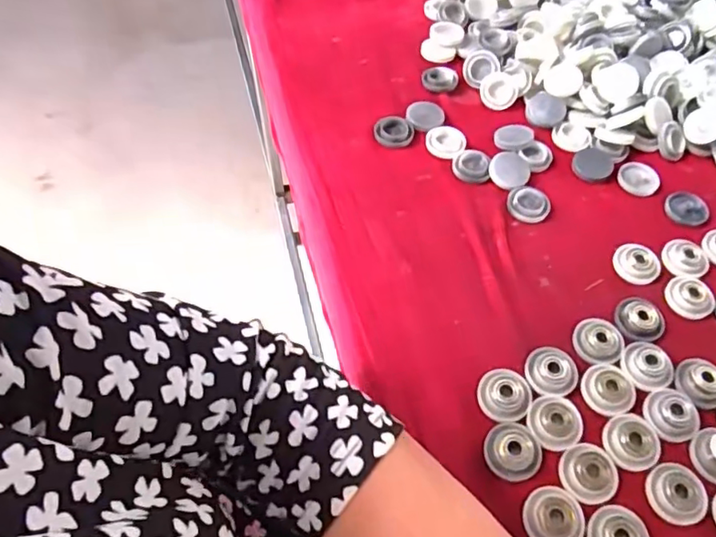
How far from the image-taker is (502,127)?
508 mm

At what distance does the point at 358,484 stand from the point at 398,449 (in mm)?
25

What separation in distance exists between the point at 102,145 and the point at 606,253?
4.627ft

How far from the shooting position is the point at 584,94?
51.5 cm

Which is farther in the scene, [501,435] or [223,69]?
[223,69]

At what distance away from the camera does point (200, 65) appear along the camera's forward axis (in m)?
1.763

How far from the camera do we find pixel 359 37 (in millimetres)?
581

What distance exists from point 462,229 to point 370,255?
0.253ft

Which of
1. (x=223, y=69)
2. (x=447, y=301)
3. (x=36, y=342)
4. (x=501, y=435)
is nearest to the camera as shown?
(x=36, y=342)

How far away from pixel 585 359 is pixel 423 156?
21.4 centimetres

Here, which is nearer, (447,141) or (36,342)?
(36,342)

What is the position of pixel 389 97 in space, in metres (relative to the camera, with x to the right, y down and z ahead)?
(0.030, -0.159, 0.529)

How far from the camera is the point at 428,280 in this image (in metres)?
0.413

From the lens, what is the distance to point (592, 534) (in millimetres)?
321

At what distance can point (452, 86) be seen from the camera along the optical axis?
537 millimetres

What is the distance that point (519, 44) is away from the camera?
537mm

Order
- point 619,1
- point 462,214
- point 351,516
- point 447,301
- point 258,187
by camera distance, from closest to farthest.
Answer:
point 351,516 < point 447,301 < point 462,214 < point 619,1 < point 258,187

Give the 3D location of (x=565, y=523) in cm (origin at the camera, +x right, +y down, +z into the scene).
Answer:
(11.6, 14.1, 31.7)

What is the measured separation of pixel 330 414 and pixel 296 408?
17 millimetres

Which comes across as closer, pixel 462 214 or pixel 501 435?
pixel 501 435

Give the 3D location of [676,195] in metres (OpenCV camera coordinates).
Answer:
(0.270, -0.062, 0.466)

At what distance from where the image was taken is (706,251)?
0.440 metres

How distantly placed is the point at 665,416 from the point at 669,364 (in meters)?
0.035
